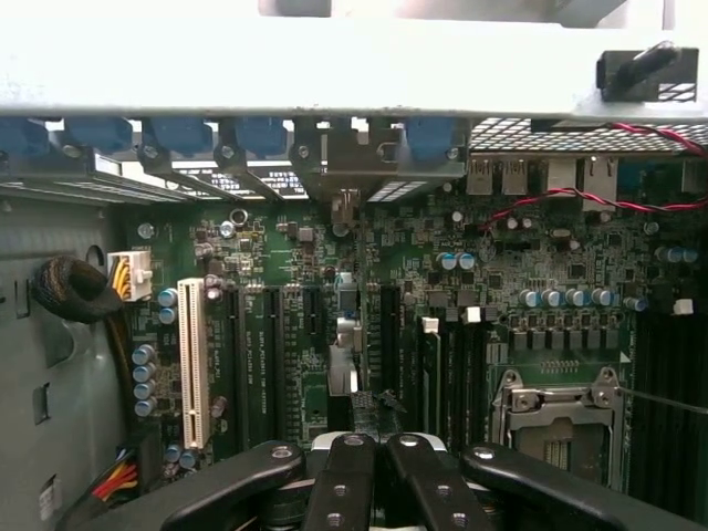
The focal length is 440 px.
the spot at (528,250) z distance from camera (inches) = 9.2
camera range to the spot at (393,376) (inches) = 9.2
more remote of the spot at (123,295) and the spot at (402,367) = spot at (402,367)
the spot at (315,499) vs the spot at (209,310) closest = spot at (315,499)
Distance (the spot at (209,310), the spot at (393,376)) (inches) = 4.1
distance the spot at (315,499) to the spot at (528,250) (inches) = 7.6
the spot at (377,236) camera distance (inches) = 9.1
